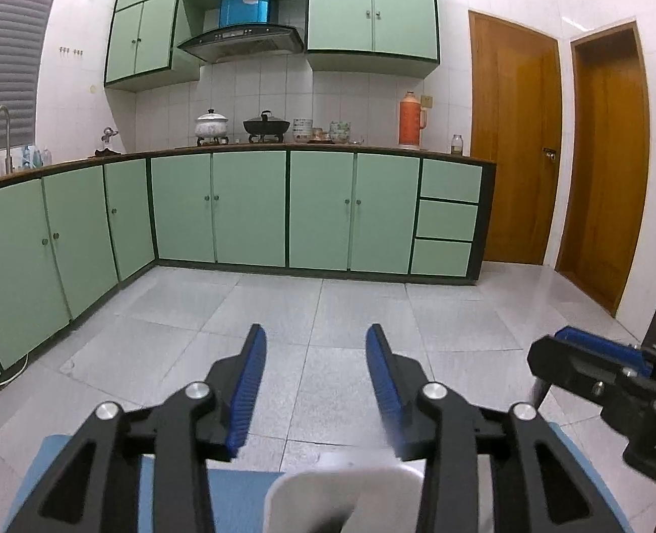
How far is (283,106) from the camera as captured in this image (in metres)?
1.977

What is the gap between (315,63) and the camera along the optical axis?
1687mm

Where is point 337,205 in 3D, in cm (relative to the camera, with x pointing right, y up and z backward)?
(5.4, 33.5, -169.7)

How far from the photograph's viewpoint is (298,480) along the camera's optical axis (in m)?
0.116

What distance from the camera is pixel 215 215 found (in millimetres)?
1775

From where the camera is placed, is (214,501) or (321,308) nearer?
(214,501)

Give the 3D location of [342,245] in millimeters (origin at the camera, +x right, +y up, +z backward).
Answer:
(84, 119, -1781)

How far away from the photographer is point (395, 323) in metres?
1.417

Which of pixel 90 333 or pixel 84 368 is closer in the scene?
pixel 84 368

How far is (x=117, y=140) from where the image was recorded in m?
1.822

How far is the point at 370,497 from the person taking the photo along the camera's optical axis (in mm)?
115

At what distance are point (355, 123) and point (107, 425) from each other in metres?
2.214

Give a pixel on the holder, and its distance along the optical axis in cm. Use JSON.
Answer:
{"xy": [379, 488], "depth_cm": 11.5}

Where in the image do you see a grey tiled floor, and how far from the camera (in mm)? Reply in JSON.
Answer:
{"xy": [314, 301], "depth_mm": 1603}

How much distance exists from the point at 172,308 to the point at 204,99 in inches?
62.62

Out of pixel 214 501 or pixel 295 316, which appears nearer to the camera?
pixel 214 501

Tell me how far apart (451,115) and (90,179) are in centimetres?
230.7

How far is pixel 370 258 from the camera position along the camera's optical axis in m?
1.797

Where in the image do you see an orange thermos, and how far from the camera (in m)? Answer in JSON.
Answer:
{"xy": [410, 118], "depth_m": 1.536}

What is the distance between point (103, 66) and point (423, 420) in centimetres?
265.6
